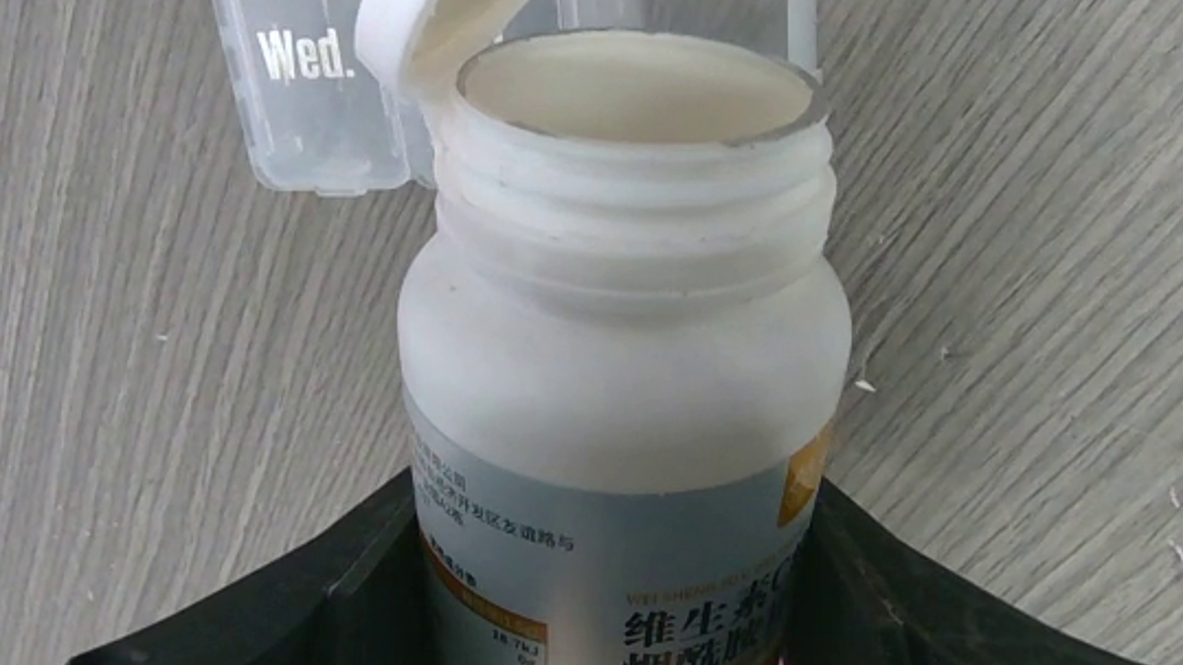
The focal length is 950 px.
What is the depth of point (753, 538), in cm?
9.8
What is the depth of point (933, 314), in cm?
14.7
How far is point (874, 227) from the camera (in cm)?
14.4
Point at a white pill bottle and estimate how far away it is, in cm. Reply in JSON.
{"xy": [620, 310], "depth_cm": 8.4}
